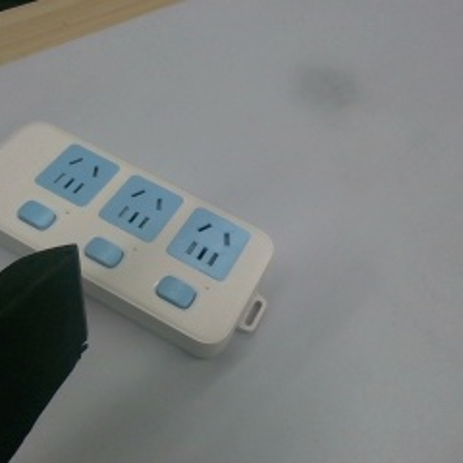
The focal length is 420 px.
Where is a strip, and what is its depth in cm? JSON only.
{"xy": [116, 230], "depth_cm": 21.6}
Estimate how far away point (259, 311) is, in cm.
23.1
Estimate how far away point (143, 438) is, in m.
0.20
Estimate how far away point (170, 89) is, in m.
0.32
